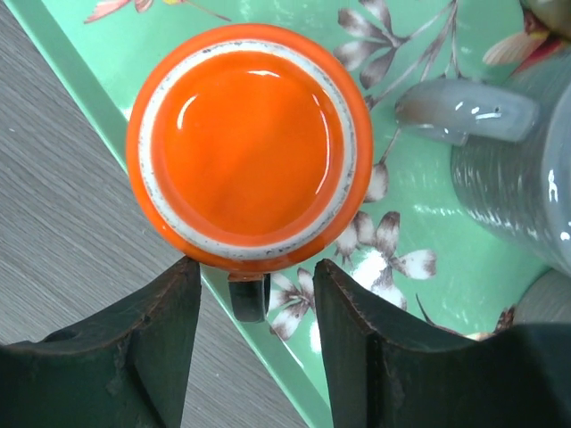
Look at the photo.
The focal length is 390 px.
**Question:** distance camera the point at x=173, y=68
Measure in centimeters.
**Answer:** Roughly 12.3 cm

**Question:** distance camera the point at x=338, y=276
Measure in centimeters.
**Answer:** Roughly 11.7 cm

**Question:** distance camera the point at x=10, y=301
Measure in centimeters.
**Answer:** Roughly 22.1 cm

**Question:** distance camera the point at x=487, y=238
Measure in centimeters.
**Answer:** Roughly 21.5 cm

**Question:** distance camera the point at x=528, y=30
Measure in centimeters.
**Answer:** Roughly 19.9 cm

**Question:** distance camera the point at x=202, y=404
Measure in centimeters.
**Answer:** Roughly 23.2 cm

